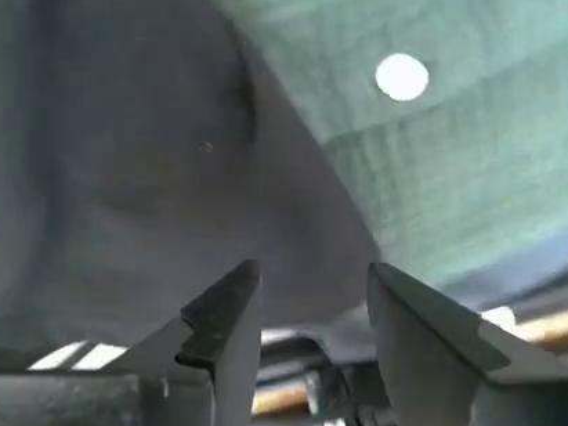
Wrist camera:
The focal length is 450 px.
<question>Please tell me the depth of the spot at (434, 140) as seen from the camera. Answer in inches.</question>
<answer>Around 6.2 inches</answer>
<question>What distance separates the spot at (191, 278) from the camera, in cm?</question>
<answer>Around 18.1 centimetres</answer>
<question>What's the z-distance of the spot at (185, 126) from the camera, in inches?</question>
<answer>Around 6.4 inches</answer>
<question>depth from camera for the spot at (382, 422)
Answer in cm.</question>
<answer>Around 19.4 centimetres</answer>
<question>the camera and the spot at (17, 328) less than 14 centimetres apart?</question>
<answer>No</answer>
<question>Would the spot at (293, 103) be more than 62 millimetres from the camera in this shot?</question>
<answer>Yes</answer>
